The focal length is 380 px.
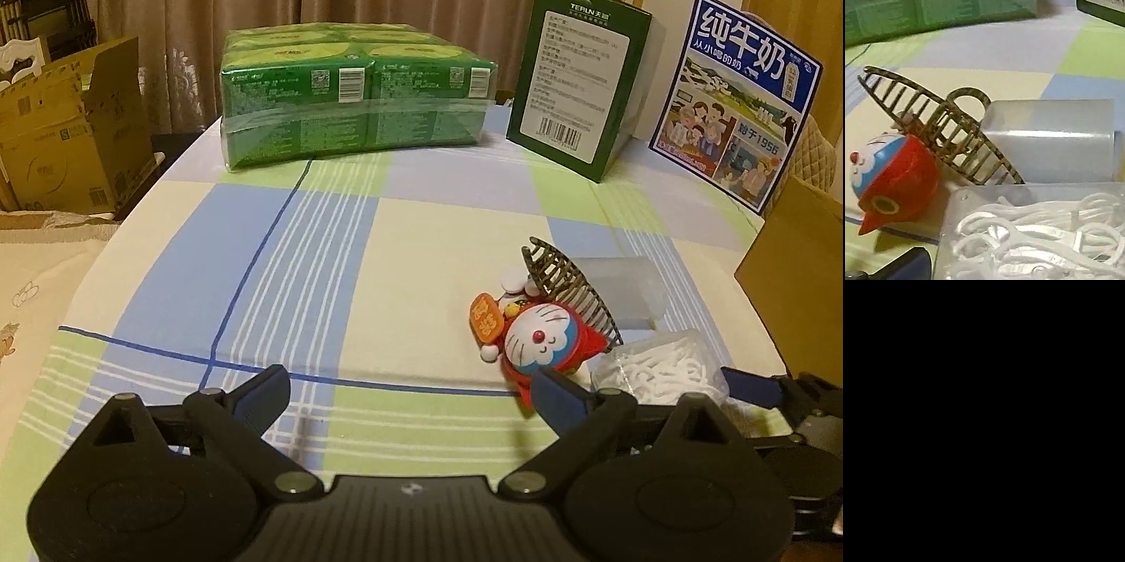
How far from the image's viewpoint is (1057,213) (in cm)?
15.7

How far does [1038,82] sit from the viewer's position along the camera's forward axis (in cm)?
29.1

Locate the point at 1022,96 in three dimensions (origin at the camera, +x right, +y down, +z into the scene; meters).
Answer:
(0.027, -0.032, 0.279)

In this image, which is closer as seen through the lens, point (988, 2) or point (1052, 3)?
point (988, 2)

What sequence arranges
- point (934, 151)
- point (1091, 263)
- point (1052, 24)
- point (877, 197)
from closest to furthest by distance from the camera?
point (1091, 263)
point (877, 197)
point (934, 151)
point (1052, 24)

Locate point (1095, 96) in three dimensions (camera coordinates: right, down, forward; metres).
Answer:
(0.078, -0.031, 0.265)

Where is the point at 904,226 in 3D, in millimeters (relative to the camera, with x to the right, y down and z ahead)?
(-43, 44, 196)

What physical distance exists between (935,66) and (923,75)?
0.016 m

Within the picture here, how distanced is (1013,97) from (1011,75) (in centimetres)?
3.5

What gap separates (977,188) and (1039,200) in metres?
0.030

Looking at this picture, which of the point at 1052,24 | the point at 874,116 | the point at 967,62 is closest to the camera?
the point at 874,116

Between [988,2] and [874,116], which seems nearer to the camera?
[874,116]

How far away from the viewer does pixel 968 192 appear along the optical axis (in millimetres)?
177

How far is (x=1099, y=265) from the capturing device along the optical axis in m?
0.134

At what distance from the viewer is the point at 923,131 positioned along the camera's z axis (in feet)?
0.635

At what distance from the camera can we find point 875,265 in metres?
0.178

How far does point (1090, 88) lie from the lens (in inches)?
10.87

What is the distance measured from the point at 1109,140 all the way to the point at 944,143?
0.275ft

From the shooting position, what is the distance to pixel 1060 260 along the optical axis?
0.461 feet

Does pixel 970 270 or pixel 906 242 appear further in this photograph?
pixel 906 242

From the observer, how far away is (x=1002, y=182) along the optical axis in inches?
7.47

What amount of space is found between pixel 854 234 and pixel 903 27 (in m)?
0.265

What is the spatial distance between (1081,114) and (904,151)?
95 mm
